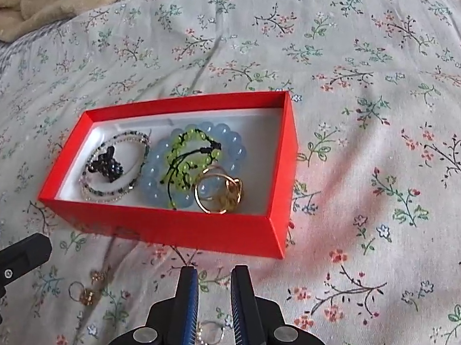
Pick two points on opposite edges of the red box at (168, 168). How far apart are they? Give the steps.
True size ≈ 10.5 cm
Endpoints: (159, 243), (177, 98)
Apparent size = √((177 - 159)² + (243 - 98)²) = 146 px
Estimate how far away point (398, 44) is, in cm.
27.9
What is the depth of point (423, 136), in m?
0.203
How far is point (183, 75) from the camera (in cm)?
32.6
